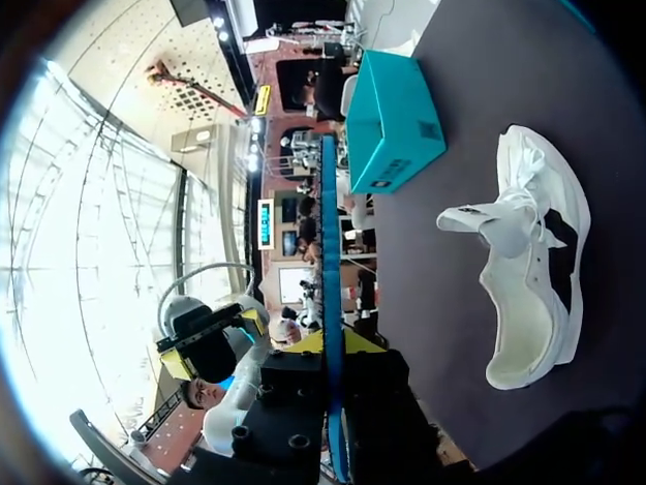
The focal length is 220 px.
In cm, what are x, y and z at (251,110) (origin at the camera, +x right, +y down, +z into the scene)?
(-231.1, -420.0, 572.9)

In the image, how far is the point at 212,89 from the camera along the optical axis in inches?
176.70

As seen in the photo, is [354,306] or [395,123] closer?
[395,123]

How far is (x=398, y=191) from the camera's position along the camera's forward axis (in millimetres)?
655

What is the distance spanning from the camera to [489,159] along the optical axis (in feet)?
0.824

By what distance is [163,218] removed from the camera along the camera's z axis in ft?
15.764

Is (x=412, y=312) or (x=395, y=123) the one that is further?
(x=412, y=312)

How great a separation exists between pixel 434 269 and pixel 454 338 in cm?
16.9

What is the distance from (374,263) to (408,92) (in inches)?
98.95

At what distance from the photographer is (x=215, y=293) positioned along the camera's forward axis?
6.257m

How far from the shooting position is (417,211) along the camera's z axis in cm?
53.6

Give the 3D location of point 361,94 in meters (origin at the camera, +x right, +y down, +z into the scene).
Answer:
(0.113, -0.468, 0.565)

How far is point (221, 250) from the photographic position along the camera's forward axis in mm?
6349

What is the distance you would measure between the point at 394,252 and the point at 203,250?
6.579 metres

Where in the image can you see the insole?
(330,224)

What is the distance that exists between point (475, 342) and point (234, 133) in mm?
7433

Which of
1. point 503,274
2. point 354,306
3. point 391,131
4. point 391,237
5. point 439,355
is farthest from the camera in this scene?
point 354,306

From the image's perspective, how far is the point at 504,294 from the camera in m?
0.155

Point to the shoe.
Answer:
(532, 276)
